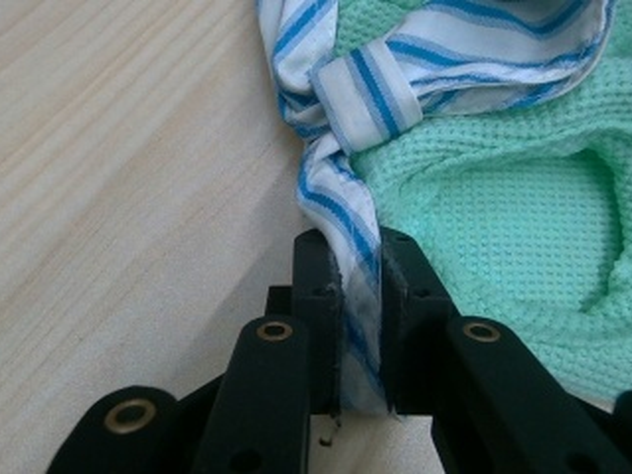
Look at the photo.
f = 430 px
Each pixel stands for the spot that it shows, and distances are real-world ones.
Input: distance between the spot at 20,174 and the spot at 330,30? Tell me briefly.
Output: Around 0.095 m, point to point.
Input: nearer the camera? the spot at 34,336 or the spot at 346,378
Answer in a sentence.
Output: That's the spot at 346,378.
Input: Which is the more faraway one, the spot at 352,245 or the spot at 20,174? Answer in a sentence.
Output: The spot at 20,174 is further.
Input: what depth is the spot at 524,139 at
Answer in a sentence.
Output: Its depth is about 0.111 m.
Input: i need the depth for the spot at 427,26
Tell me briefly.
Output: About 0.107 m.
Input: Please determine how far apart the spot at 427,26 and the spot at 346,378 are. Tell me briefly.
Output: About 0.087 m, straight-line.
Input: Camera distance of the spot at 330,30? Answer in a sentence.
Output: It's about 0.100 m away.
